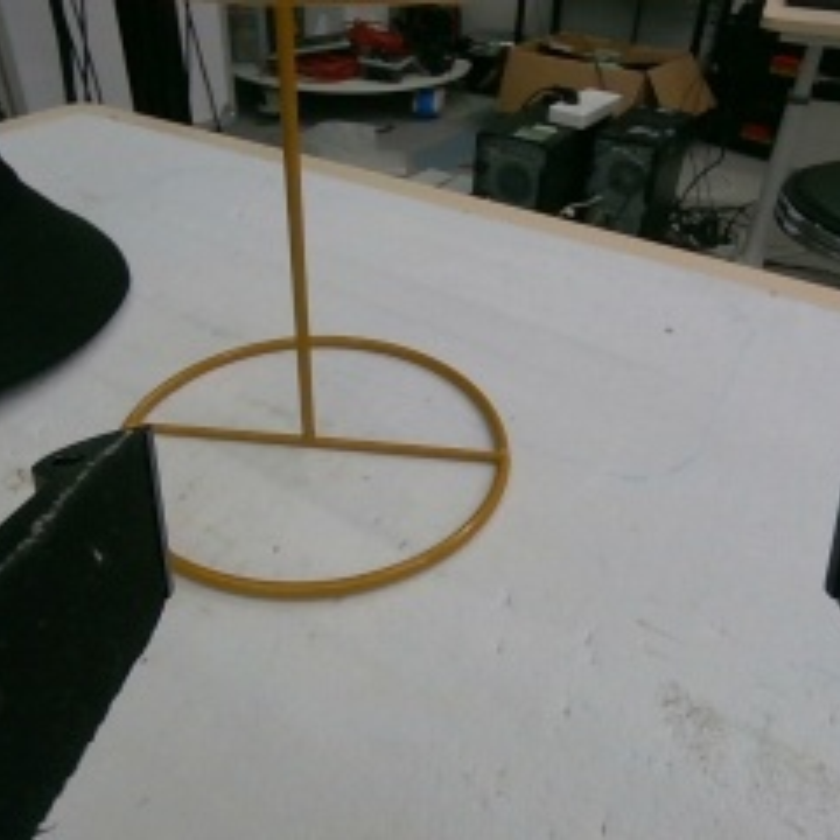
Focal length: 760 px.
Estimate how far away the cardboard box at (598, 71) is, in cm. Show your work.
Physical span ~ 63.1 cm
Edges: (505, 71), (698, 71)
Span in the image = 698 - 505 = 193 px
Depth = focal length * physical span / span in the image = 760 * 63.1 / 193 = 248.5 cm
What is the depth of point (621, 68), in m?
2.422
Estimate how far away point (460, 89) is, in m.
2.969
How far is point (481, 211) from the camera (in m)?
0.514
